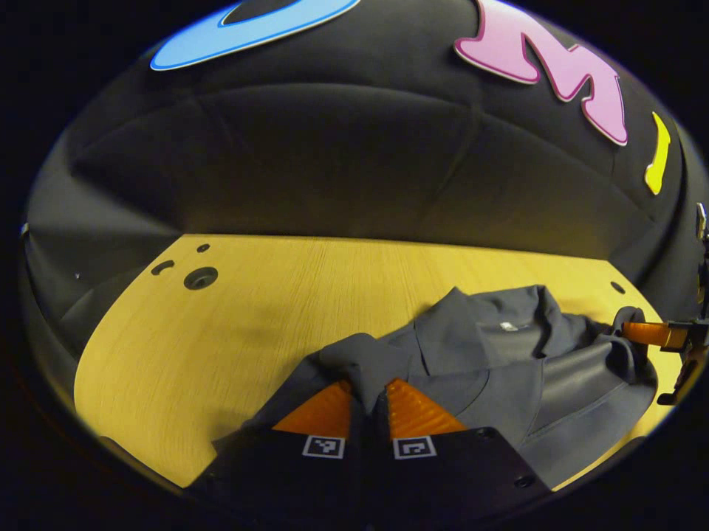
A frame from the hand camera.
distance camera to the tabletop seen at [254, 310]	25 centimeters
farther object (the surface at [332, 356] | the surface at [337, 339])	the surface at [337, 339]
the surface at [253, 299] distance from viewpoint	26 centimeters
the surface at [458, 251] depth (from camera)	37 centimeters
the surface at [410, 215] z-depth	33 centimeters
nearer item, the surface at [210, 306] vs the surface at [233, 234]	the surface at [210, 306]
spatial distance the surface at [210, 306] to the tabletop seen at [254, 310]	6 centimeters
